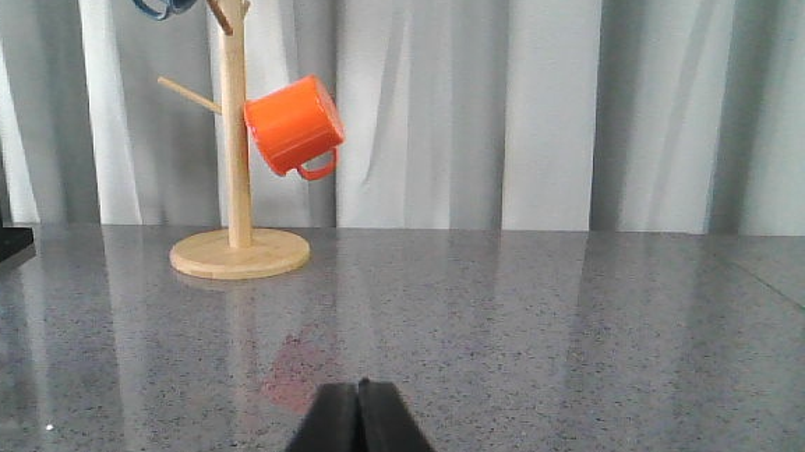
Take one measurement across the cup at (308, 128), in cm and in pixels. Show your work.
Actual size ≈ 7.9 cm
Edges: (260, 150), (338, 116)
Apparent size = √((338 − 260)² + (150 − 116)²) = 85 px
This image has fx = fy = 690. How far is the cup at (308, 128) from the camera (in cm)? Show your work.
Depth = focal length × actual size / apparent size = 690 × 7.9 / 85 = 64.1 cm
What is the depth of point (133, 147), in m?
0.761
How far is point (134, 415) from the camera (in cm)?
38.9
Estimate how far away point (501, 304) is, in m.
0.552
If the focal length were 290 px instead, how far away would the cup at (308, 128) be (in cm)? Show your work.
Depth = focal length × actual size / apparent size = 290 × 7.9 / 85 = 27.0 cm
